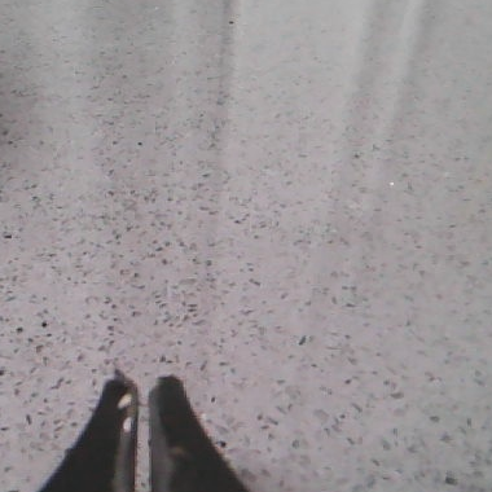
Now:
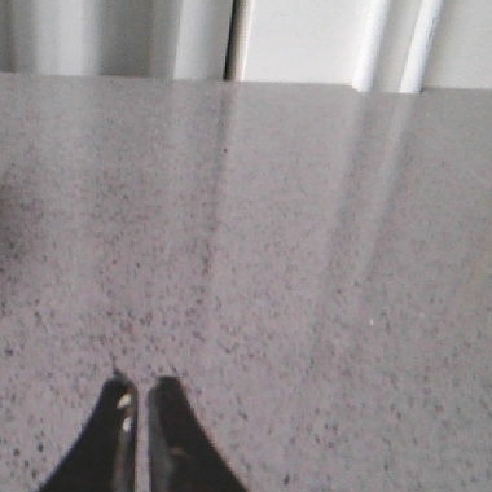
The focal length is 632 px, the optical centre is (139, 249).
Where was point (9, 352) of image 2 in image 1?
[8, 236]
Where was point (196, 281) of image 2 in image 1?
[202, 156]
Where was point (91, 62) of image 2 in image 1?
out of view
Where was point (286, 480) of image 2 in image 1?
[302, 342]
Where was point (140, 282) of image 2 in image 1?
[143, 161]
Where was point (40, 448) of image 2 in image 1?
[44, 325]
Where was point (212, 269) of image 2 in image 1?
[220, 143]
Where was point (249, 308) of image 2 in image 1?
[259, 179]
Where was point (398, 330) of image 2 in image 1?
[420, 190]
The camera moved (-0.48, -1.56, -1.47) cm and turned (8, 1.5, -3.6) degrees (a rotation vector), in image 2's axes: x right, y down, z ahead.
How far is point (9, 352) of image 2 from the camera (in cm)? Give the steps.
In image 1: (8, 236)
Lens distortion: small
Corrected for the turn = (8, 236) rotated by (-8, -1.5, 3.6) degrees = (-12, 316)
Parallax in y = 316 - 352 = -36 px
Pixels from centre = 316 - 249 = 67 px
Depth = (focal length * move down - pixels from centre * move ahead) / parallax = (632 * (-1.56) - 67 * (-1.47)) / (-36) = (-985.92 - (-98.49)) / (-36) = -887.43 / (-36) = 24.7 cm
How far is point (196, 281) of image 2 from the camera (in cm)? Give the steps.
In image 1: (202, 156)
Lens distortion: small
Corrected for the turn = (202, 156) rotated by (-8, -1.5, 3.6) degrees = (188, 249)
Parallax in y = 249 - 281 = -32 px
Pixels from centre = 249 - 249 = 0 px
Depth = (focal length * move down - pixels from centre * move ahead) / parallax = (632 * (-1.56) - 0 * (-1.47)) / (-32) = (-985.92 - 0) / (-32) = -985.92 / (-32) = 30.8 cm
